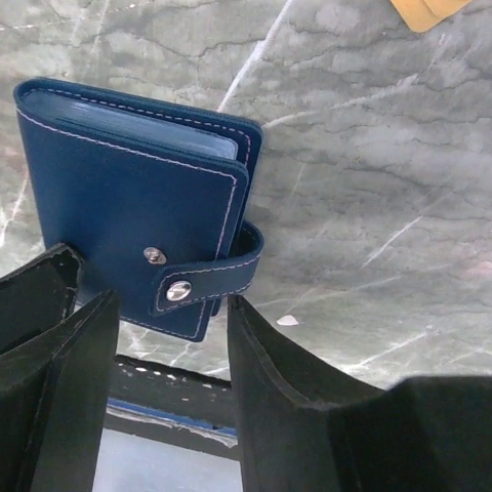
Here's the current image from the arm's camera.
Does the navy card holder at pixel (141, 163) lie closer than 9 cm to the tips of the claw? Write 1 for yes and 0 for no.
1
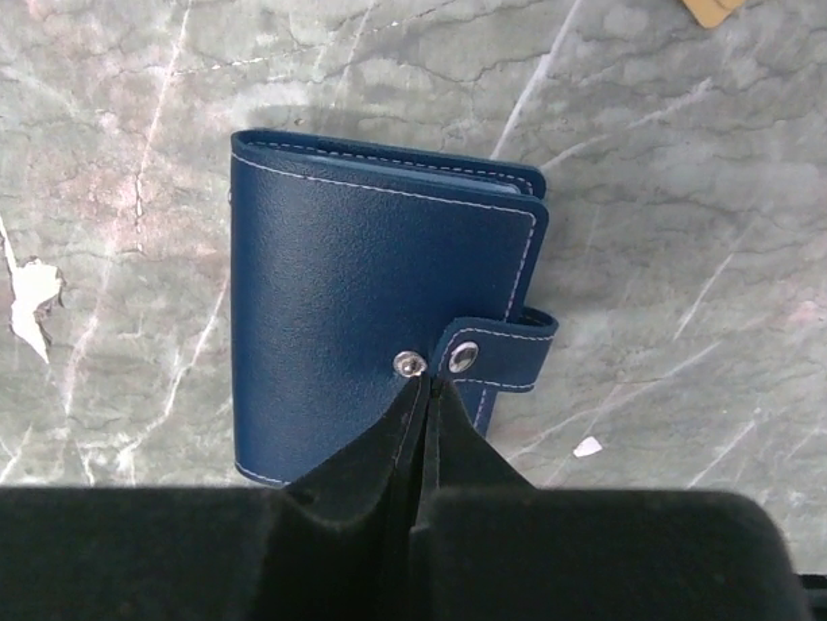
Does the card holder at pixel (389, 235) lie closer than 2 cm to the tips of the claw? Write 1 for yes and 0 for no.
0
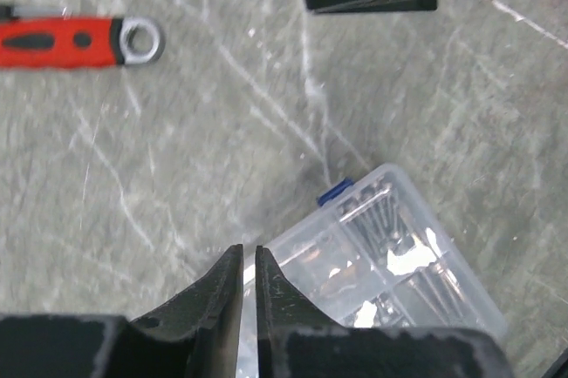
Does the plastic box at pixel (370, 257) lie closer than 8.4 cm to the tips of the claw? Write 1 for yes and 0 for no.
0
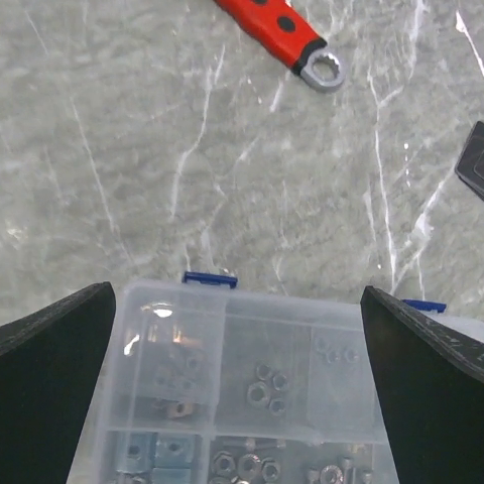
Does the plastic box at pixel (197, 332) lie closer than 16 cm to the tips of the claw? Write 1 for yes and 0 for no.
1
